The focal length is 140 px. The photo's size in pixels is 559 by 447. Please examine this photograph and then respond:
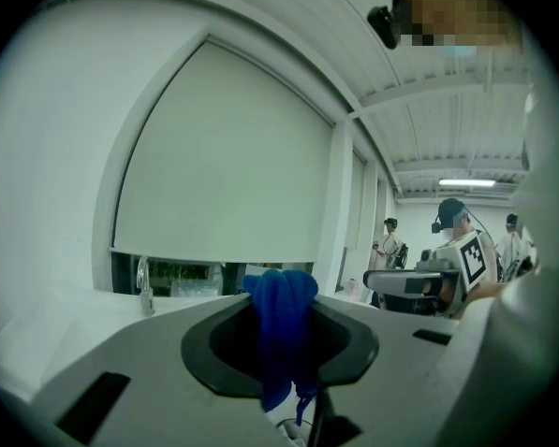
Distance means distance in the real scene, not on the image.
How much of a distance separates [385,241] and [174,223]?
8.128 ft

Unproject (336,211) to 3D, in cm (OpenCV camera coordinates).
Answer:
(53.9, -11.1, 128.7)

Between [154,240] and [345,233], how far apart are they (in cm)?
149.1

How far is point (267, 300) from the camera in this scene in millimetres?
83

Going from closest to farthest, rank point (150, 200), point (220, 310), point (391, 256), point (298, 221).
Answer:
point (220, 310) < point (150, 200) < point (298, 221) < point (391, 256)

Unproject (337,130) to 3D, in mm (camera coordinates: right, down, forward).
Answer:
(668, -1063, 1393)

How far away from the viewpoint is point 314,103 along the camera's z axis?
1207mm

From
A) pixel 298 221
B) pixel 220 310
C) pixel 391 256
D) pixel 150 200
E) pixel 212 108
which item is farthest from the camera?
pixel 391 256

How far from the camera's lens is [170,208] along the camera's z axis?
1.992ft

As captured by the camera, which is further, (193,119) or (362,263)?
(362,263)

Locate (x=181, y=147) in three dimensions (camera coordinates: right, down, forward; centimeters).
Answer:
(-52.4, -41.5, 61.1)

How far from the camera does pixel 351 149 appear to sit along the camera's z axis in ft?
4.594

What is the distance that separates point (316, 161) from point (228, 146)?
32.86 inches

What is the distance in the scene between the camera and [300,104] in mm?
1123

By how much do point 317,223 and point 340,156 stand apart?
0.746 metres

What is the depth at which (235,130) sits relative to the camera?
2.592ft

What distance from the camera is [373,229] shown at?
1800 millimetres

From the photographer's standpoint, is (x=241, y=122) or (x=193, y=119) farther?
(x=241, y=122)

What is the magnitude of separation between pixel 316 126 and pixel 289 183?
77.5 centimetres

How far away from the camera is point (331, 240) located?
1.270 metres

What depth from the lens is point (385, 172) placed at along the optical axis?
2.213 m

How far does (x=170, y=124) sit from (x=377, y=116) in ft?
7.110

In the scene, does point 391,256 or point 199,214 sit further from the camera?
point 391,256
